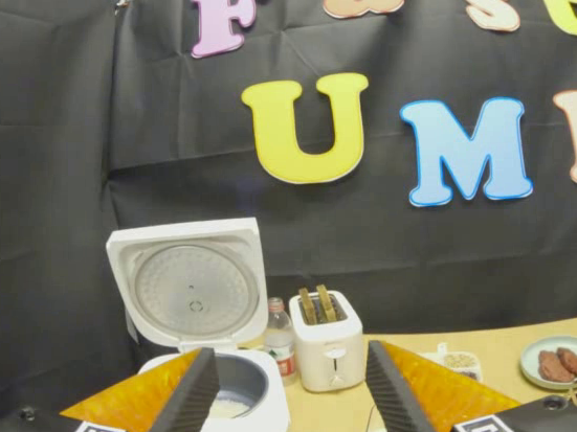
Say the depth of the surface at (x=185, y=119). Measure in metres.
1.002 metres

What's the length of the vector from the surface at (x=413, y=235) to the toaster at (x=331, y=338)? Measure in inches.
17.4 inches

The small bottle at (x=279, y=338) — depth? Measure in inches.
27.1 inches

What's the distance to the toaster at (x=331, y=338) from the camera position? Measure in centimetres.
60.8 centimetres

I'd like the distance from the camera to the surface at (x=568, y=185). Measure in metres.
0.728 metres

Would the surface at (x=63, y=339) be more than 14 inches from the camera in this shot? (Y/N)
Y

